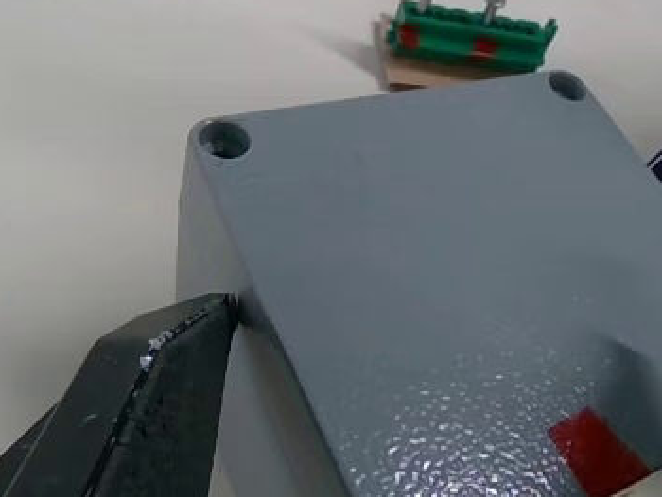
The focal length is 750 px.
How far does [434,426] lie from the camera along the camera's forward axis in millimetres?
90

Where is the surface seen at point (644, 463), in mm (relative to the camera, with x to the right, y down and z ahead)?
(41, 28, 93)

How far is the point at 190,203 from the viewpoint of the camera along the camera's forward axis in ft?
0.370

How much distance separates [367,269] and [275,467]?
0.031 m

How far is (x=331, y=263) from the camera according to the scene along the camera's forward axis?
100 millimetres

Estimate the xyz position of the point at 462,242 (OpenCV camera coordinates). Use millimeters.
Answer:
(19, -1, 107)

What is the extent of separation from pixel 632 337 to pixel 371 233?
0.041m

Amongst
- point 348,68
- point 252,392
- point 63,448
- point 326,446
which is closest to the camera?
point 63,448

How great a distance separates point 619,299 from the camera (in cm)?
10.8

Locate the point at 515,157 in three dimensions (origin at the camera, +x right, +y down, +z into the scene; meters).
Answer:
(0.030, -0.015, 0.120)

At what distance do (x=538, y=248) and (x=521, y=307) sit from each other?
12 millimetres

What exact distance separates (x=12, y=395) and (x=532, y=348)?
0.297 ft

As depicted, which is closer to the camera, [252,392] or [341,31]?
[252,392]

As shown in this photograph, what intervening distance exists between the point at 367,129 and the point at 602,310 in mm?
45

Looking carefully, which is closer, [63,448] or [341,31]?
[63,448]

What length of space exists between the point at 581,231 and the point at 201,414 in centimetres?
6.4

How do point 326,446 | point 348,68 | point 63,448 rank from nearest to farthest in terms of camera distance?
1. point 63,448
2. point 326,446
3. point 348,68

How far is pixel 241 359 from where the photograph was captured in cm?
10.9

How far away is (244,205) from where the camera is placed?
10.2cm

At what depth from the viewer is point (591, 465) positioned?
9.1cm

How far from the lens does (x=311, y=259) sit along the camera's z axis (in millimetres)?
100

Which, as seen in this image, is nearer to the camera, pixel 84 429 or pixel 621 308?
pixel 84 429

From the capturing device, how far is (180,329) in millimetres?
88
